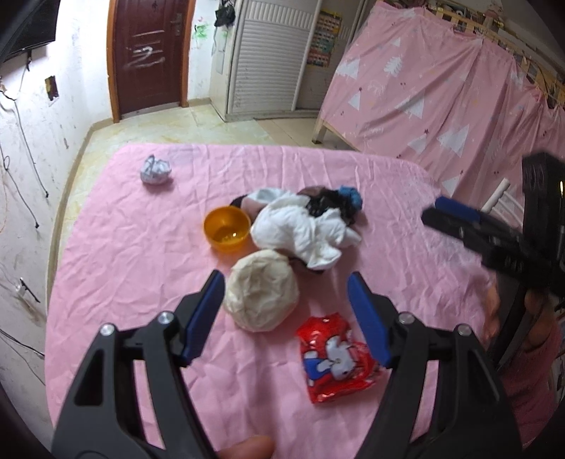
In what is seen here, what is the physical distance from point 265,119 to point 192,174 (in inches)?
83.80

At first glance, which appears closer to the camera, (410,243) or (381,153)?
(410,243)

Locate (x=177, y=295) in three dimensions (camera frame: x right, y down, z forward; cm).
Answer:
(-8.6, 5.7, 15.1)

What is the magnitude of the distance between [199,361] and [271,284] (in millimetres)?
79

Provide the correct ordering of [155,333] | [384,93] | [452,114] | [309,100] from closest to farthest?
[155,333]
[452,114]
[384,93]
[309,100]

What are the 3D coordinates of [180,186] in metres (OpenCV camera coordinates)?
(-0.120, -0.042, 0.226)

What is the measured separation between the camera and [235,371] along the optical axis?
0.124 meters

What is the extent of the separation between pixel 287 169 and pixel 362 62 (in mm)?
1622

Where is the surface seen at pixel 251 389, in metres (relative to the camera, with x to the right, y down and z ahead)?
(-0.024, 0.115, 0.117)

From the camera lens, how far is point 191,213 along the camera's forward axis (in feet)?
0.674

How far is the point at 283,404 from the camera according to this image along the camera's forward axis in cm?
11.3

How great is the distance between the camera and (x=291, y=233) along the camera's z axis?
0.145 metres

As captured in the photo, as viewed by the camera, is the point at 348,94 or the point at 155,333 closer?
the point at 155,333

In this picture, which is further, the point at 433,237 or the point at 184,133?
the point at 184,133

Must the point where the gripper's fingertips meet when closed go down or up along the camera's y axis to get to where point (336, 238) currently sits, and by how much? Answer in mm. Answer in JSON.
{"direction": "up", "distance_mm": 25}

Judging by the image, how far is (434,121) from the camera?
1.039 metres

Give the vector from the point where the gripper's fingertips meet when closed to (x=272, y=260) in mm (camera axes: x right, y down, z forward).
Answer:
(-9, -11, 12)

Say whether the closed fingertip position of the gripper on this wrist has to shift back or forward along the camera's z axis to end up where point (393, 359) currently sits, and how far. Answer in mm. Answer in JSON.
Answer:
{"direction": "back", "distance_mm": 71}

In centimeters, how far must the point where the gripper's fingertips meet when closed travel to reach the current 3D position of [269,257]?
2.1

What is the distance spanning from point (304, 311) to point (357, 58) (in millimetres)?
1838

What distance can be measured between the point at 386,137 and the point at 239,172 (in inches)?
55.72

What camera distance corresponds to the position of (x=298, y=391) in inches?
4.77

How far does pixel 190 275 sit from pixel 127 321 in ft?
0.225

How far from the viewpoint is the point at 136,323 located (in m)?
0.126

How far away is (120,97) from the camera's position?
5.007 ft

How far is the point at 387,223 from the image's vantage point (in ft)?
0.853

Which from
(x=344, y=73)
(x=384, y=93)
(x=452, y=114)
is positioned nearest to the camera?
(x=452, y=114)
